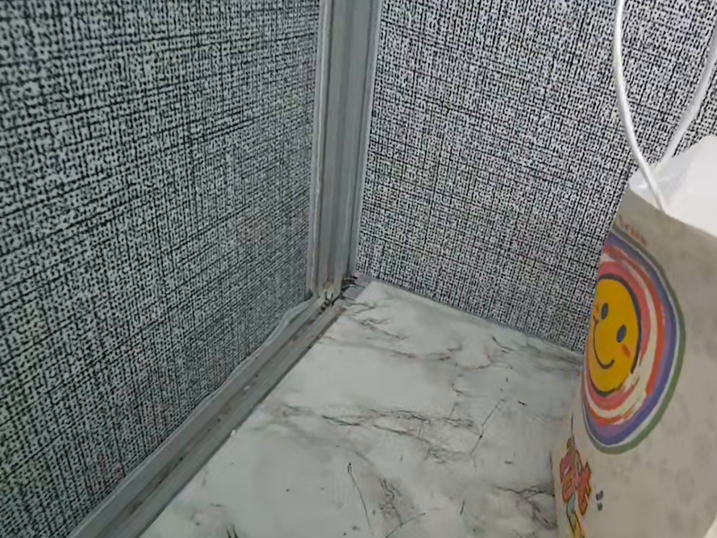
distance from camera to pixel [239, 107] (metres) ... 0.475
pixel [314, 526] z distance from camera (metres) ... 0.370
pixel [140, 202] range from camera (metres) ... 0.409
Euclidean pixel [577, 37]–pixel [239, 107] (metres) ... 0.298
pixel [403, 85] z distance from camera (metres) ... 0.575
